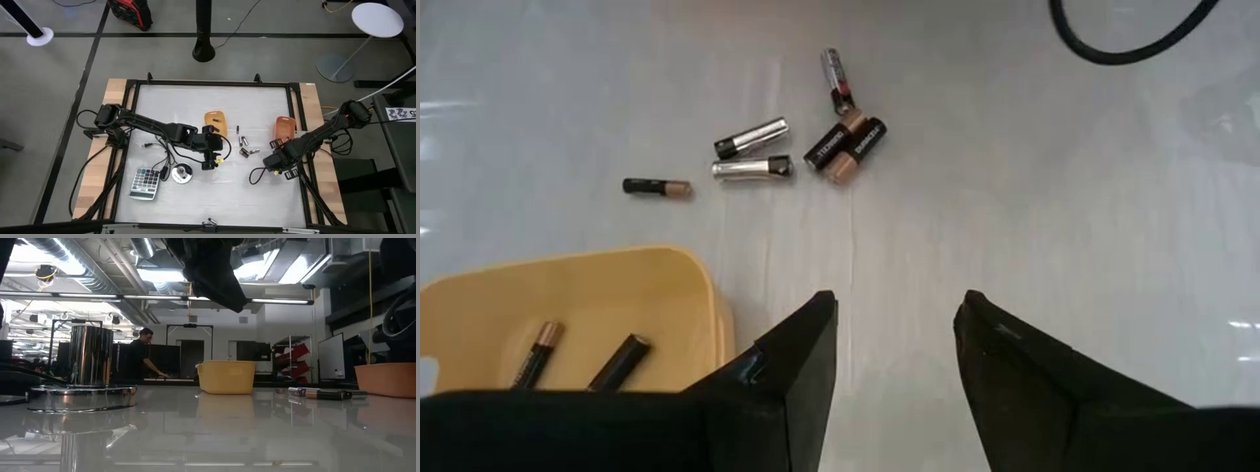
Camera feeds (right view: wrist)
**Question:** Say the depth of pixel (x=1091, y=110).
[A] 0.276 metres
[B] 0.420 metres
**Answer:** A

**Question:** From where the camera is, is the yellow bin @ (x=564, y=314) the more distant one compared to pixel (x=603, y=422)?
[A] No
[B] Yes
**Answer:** B

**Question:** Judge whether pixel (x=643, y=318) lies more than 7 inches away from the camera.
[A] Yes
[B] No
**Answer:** A

